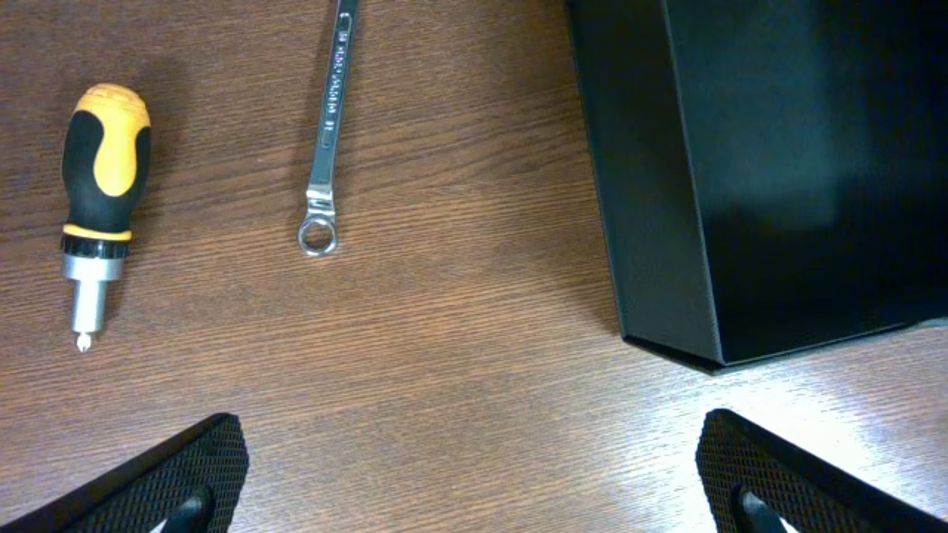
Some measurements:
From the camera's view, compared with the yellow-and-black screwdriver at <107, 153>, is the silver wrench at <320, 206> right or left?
right
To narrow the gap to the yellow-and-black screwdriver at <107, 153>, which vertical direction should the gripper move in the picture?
up
